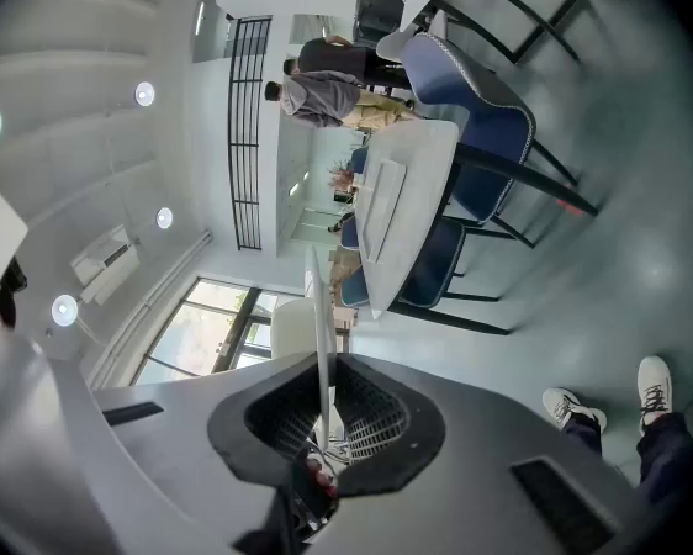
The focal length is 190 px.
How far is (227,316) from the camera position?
3706 mm

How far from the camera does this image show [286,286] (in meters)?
4.35

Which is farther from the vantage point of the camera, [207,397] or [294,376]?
[294,376]

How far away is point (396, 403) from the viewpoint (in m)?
0.06

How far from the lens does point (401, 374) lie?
0.263 feet

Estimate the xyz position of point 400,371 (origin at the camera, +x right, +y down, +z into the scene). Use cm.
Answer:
(2.5, 4.4, 8.2)

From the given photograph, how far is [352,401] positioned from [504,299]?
137.5 cm

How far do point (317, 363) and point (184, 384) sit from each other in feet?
0.20

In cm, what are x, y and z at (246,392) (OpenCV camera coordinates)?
(-3.7, 4.4, 5.8)

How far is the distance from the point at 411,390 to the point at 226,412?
6.7 cm

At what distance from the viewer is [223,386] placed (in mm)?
59

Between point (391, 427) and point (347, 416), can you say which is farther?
point (347, 416)

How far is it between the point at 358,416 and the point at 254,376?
0.184 ft

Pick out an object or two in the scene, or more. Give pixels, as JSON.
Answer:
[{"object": "plate", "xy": [319, 310]}]

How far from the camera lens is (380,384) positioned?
7.3 centimetres

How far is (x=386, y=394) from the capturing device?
6.8 centimetres

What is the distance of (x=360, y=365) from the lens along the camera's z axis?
0.296 ft
